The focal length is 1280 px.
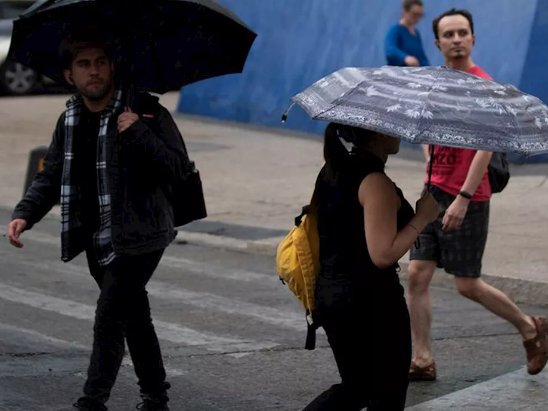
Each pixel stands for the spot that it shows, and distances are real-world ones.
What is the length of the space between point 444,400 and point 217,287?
3157 mm

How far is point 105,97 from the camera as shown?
5170 mm

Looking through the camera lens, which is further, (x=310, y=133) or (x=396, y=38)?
(x=310, y=133)

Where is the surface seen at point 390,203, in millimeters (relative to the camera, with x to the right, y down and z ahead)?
(400, -6, 4405)

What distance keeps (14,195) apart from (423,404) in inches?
315

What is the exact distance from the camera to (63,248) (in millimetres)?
5241

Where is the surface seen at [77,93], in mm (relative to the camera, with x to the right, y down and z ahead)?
(-810, -463, 5288)

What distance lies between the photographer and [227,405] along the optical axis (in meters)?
5.89

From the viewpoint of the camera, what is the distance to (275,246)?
10.2 m

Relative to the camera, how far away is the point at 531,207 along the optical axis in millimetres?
11673

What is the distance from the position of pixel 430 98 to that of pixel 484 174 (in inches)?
76.4

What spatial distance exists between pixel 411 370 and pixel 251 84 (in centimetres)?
1272

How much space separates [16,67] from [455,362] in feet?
57.4

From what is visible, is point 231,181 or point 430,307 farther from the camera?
point 231,181

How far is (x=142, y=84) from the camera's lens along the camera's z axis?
5396 mm

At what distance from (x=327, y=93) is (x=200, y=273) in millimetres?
5118

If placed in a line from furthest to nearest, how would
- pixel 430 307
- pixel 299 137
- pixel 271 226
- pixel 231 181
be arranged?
pixel 299 137
pixel 231 181
pixel 271 226
pixel 430 307

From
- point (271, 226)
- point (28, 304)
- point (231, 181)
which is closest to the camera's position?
point (28, 304)

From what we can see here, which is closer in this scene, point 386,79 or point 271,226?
point 386,79

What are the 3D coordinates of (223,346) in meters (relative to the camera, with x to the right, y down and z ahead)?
(-0.28, 0.78, 7.08)

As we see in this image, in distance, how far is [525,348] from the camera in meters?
6.39

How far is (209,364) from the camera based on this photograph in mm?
6657

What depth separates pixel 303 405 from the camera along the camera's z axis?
5.95 meters
